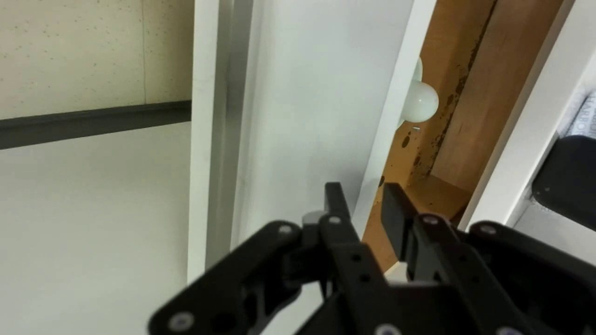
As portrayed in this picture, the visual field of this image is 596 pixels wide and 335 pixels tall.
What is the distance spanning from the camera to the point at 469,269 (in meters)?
0.093

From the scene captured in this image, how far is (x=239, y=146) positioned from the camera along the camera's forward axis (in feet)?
0.696

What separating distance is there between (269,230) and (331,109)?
8.0 centimetres

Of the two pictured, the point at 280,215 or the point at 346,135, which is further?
the point at 280,215

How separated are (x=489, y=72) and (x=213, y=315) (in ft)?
2.036

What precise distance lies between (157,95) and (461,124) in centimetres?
80.8

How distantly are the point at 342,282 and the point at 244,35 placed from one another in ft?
0.470

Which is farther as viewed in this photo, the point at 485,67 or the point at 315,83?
the point at 485,67

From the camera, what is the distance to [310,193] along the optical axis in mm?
197

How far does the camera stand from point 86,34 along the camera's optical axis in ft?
2.623

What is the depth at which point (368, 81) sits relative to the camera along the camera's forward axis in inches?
6.28

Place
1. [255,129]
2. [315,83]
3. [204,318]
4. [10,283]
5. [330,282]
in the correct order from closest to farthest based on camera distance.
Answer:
[204,318]
[330,282]
[315,83]
[255,129]
[10,283]

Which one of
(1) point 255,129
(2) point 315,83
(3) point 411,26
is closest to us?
(3) point 411,26

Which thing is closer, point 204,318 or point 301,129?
point 204,318

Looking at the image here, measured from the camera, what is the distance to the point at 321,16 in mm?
160

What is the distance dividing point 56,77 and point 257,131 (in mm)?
823

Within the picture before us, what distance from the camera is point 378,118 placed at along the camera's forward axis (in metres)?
0.162

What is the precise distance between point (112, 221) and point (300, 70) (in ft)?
1.927

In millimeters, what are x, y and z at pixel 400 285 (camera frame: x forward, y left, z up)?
(97, -28, -33)

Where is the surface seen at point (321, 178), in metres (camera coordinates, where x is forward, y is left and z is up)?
(0.190, -0.012, -0.005)

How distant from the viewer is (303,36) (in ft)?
0.551

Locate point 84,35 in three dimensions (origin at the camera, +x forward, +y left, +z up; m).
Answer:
(0.797, 0.503, 0.312)

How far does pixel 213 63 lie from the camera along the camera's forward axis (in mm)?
177
